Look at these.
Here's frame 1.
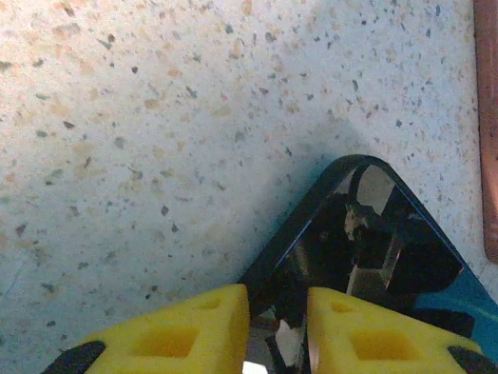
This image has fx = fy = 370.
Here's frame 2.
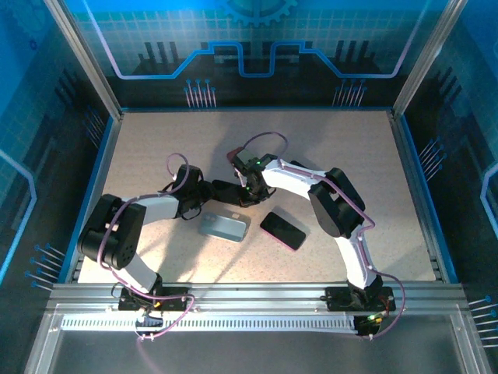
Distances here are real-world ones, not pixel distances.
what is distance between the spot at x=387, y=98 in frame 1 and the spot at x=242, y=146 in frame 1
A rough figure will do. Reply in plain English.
About 6 cm, straight-line.
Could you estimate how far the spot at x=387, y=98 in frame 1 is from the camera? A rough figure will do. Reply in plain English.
I'd say 13 cm.
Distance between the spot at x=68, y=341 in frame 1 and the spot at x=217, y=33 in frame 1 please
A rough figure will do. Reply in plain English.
Close to 8 cm.
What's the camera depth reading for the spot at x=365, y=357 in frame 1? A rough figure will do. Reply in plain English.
The spot at x=365, y=357 in frame 1 sits about 7 cm away.
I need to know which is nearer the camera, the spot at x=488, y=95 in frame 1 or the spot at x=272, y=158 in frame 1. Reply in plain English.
The spot at x=272, y=158 in frame 1 is closer.
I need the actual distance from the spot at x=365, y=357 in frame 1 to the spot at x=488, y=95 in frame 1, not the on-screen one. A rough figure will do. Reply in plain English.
14 cm or so.
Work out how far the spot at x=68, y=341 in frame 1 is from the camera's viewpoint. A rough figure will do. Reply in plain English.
Around 9 cm.
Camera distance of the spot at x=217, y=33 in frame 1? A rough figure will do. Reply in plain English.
That's 10 cm.
